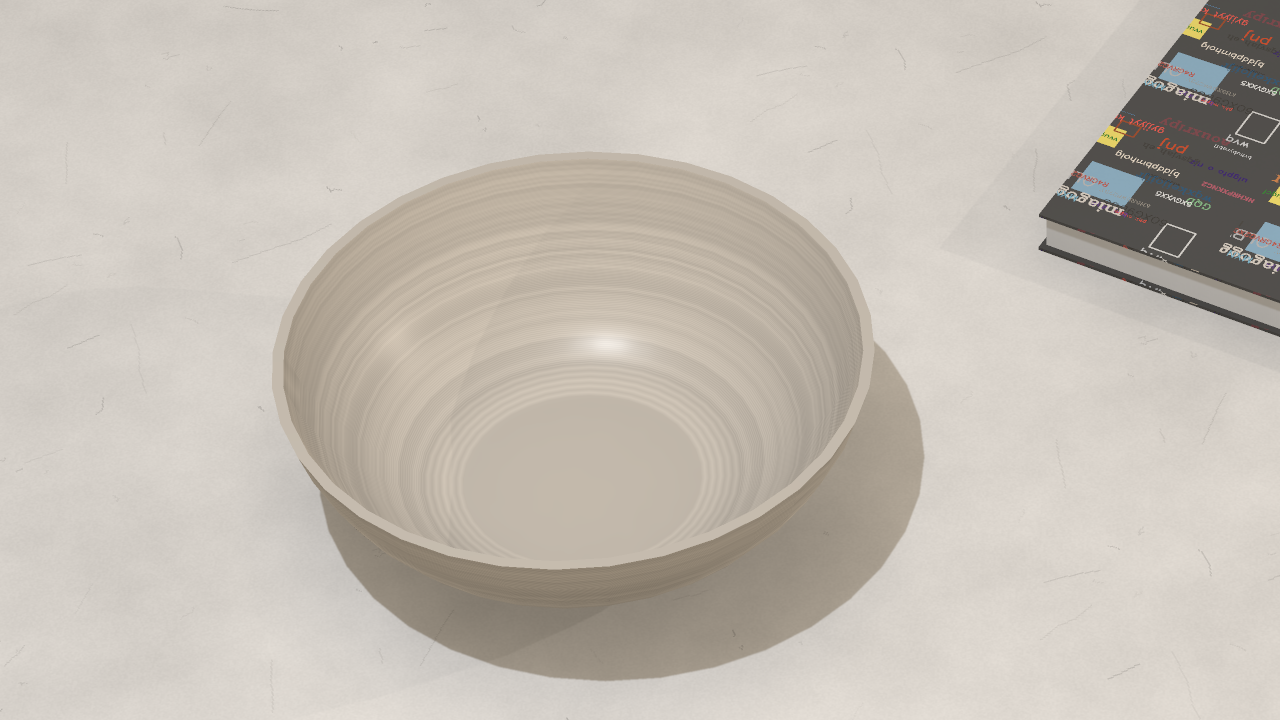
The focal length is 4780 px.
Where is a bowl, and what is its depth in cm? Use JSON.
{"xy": [574, 375], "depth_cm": 132.9}
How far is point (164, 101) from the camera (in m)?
1.43
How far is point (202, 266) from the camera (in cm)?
137.6
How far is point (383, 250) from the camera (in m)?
1.31
